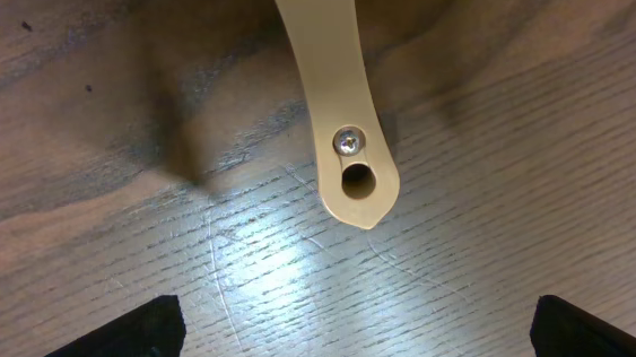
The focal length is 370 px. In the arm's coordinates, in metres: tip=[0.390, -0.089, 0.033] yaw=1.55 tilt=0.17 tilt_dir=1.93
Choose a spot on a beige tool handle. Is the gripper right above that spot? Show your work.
Beige tool handle: at (359, 183)
Where the gripper would land: (336, 244)
Gap right in the image: about 0.006 m
Gap up in the image: about 0.028 m
Image right, in the arm's axes = (cos(yaw), sin(yaw)) = (cos(1.55), sin(1.55)) = (0.021, 1.000)
Image up, in the arm's axes = (-sin(yaw), cos(yaw)) = (-1.000, 0.021)
Move = gap right * image right + gap up * image up = 0.006 * (0.021, 1.000) + 0.028 * (-1.000, 0.021) = (-0.028, 0.007) m
Target = tip + move = (0.390, -0.089) + (-0.028, 0.007) = (0.362, -0.082) m
Distance to move = sqrt((-0.028)^2 + 0.007^2) = 0.029 m
Lined up (within 0.02 m)? 0.029 >= 0.02, so no
